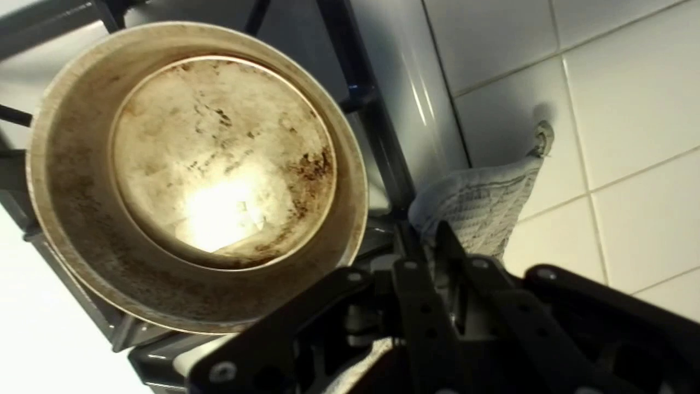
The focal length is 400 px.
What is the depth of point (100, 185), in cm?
23.5
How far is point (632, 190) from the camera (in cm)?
31.9
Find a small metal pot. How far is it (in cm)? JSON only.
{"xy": [198, 179], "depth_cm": 25.2}
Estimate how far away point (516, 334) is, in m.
0.09
